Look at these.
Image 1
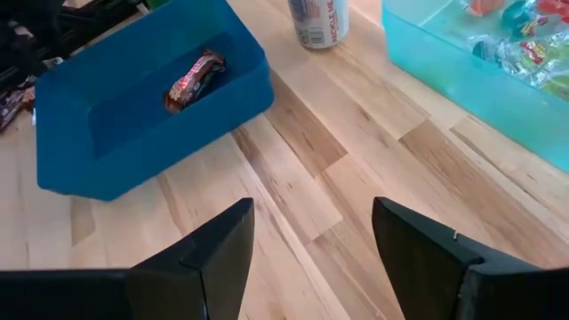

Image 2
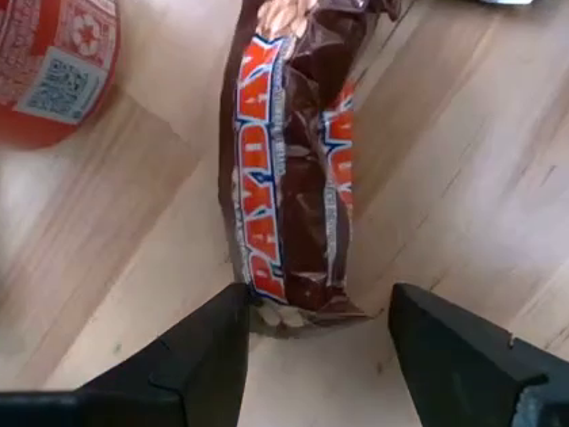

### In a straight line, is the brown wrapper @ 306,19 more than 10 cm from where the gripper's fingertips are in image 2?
no

